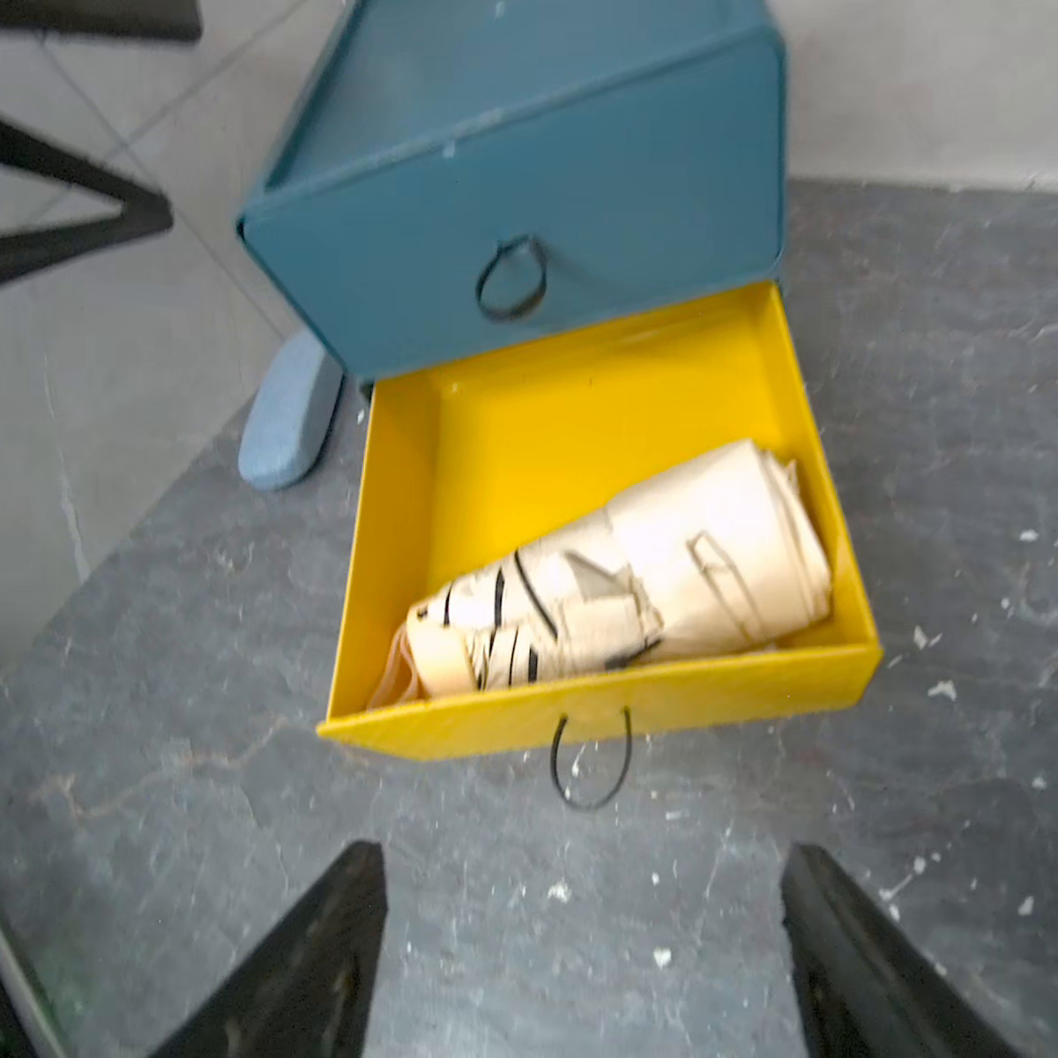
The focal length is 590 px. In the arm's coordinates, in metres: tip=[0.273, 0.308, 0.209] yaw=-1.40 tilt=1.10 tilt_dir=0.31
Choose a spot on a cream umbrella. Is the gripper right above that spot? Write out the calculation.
Cream umbrella: pixel (647, 571)
Where the gripper would land: (732, 940)
Error right in the image ≈ -0.007 m
Error up in the image ≈ 0.098 m
Image right, in the arm's axes = (cos(yaw), sin(yaw)) = (cos(-1.40), sin(-1.40)) = (0.170, -0.985)
Image up, in the arm's axes = (-sin(yaw), cos(yaw)) = (0.985, 0.170)
Move = error right × image right + error up × image up = -0.007 × (0.170, -0.985) + 0.098 × (0.985, 0.170) = (0.095, 0.024) m
Goal = tip + move = (0.273, 0.308) + (0.095, 0.024) = (0.368, 0.332) m
Distance to move = √(0.095² + 0.024²) = 0.098 m
Lined up (within 0.02 m)? 0.098 ≥ 0.02, so no
